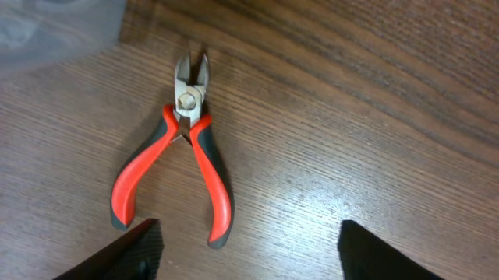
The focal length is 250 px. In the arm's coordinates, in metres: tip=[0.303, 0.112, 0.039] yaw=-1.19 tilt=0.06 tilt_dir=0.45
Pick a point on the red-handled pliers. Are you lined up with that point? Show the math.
Red-handled pliers: pixel (189, 92)
Spot straight below the gripper: (247, 169)
Error right in the image ≈ -0.027 m
Error up in the image ≈ 0.045 m
Image right, in the arm's axes = (cos(yaw), sin(yaw)) = (cos(-1.19), sin(-1.19)) = (0.372, -0.928)
Image up, in the arm's axes = (-sin(yaw), cos(yaw)) = (0.928, 0.372)
Move = error right * image right + error up * image up = -0.027 * (0.372, -0.928) + 0.045 * (0.928, 0.372) = (0.032, 0.042) m
Target = tip + move = (0.303, 0.112) + (0.032, 0.042) = (0.335, 0.154) m
Distance to move = sqrt(0.032^2 + 0.042^2) = 0.053 m
Lined up (within 0.02 m)? 0.053 >= 0.02, so no
